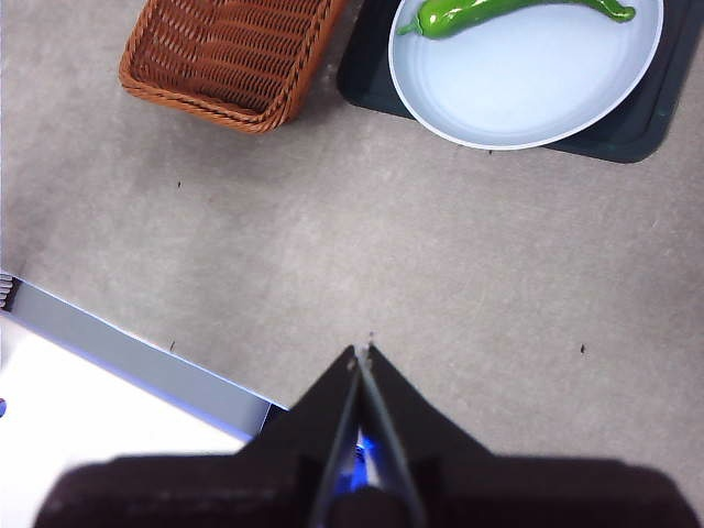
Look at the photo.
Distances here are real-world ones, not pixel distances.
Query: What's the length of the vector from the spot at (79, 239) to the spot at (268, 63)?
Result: It's about 27.2 cm.
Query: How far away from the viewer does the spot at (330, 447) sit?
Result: Depth: 8.2 cm.
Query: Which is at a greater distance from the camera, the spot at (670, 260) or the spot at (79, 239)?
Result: The spot at (79, 239) lies farther out.
